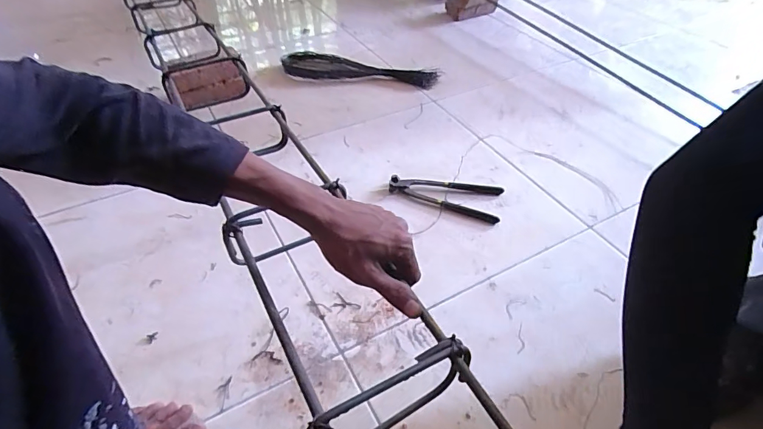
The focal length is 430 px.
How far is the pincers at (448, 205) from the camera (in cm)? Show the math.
Edges: (389, 179), (502, 193)
Actual size ≈ 22.8 cm
Size in the image = √((502 - 389)² + (193 - 179)²) = 114 px
Distance from the camera = focal length · actual size / size in the image = 430 · 22.8 / 114 = 86.0 cm
